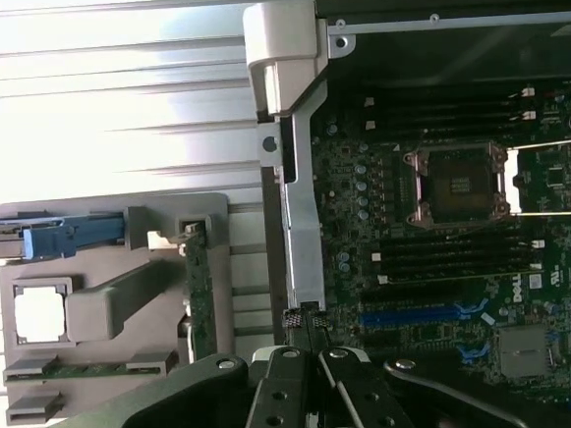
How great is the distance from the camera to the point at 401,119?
1.145 feet

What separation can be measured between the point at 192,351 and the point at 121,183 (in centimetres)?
17.7

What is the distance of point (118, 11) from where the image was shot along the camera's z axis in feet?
1.191

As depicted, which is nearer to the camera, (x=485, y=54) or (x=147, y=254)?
(x=485, y=54)

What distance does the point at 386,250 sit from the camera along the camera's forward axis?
34.9cm

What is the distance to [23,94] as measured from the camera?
0.366 metres

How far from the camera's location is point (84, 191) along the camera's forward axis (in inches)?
14.51

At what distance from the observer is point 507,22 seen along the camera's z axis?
208 millimetres

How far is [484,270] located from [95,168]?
1.240ft

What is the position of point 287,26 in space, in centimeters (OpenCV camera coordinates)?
(0.1, -9.8, 19.9)

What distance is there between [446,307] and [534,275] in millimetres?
89

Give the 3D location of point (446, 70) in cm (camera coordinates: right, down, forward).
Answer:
(13.4, -11.9, 31.8)

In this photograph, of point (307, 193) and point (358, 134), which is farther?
point (358, 134)

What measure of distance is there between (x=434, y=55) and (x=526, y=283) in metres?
0.232

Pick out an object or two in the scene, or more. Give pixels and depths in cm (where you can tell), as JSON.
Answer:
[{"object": "case", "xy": [299, 216], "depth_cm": 20.9}, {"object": "tray", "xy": [87, 208]}, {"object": "gpu", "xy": [199, 295], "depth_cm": 30.9}]

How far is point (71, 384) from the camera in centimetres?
36.6

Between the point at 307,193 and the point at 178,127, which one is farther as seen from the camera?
the point at 178,127

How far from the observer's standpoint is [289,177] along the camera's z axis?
218 millimetres
